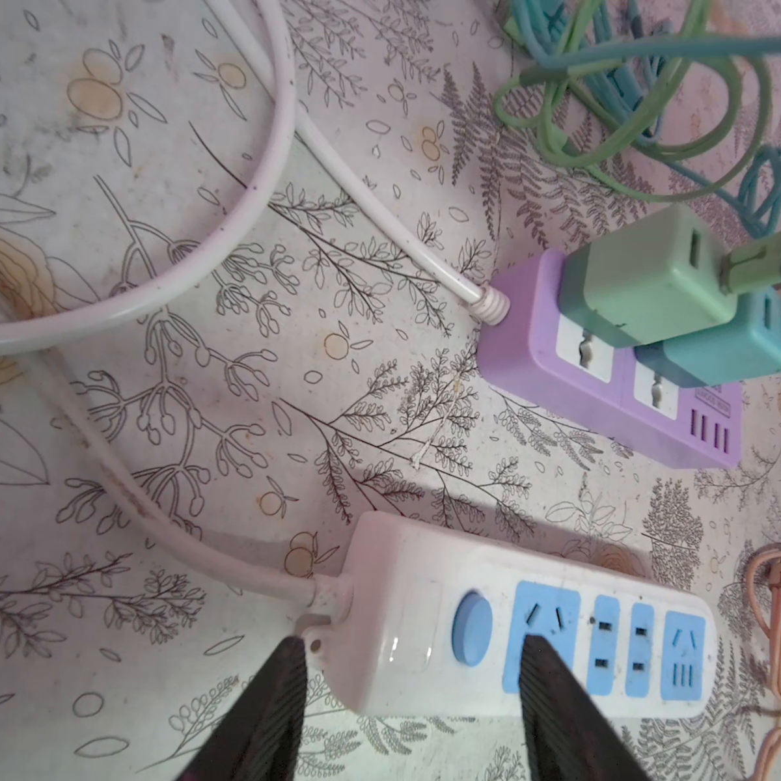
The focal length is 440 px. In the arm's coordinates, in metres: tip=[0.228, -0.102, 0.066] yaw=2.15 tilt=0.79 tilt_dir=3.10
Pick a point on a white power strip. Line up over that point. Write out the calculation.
White power strip: at (440, 584)
Going straight down, the gripper lands at: (342, 614)
Gap right in the image ≈ 0.028 m
Gap up in the image ≈ 0.007 m
Image right, in the arm's axes = (cos(yaw), sin(yaw)) = (cos(2.15), sin(2.15)) = (-0.547, 0.837)
Image up, in the arm's axes = (-sin(yaw), cos(yaw)) = (-0.837, -0.547)
Move = gap right × image right + gap up × image up = 0.028 × (-0.547, 0.837) + 0.007 × (-0.837, -0.547) = (-0.021, 0.020) m
Goal = tip + move = (0.228, -0.102) + (-0.021, 0.020) = (0.207, -0.082) m
Distance to move = √((-0.021)² + 0.020²) = 0.029 m
Lined up before the move (within 0.02 m)? 0.029 ≥ 0.02, so no
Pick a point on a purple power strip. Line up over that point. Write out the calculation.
Purple power strip: at (696, 440)
Going straight down, the gripper lands at: (342, 614)
Gap right in the image ≈ 0.177 m
Gap up in the image ≈ 0.054 m
Image right, in the arm's axes = (cos(yaw), sin(yaw)) = (cos(2.15), sin(2.15)) = (-0.547, 0.837)
Image up, in the arm's axes = (-sin(yaw), cos(yaw)) = (-0.837, -0.547)
Move = gap right × image right + gap up × image up = 0.177 × (-0.547, 0.837) + 0.054 × (-0.837, -0.547) = (-0.142, 0.119) m
Goal = tip + move = (0.228, -0.102) + (-0.142, 0.119) = (0.086, 0.017) m
Distance to move = √((-0.142)² + 0.119²) = 0.185 m
Lined up before the move (within 0.02 m)? 0.185 ≥ 0.02, so no
